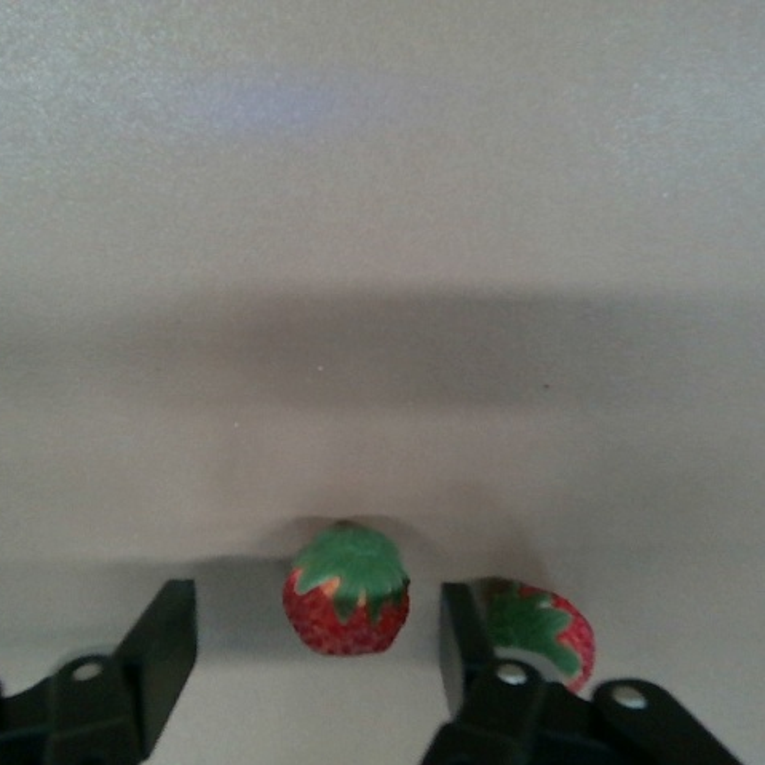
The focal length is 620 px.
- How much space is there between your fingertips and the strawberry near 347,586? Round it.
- 1 in
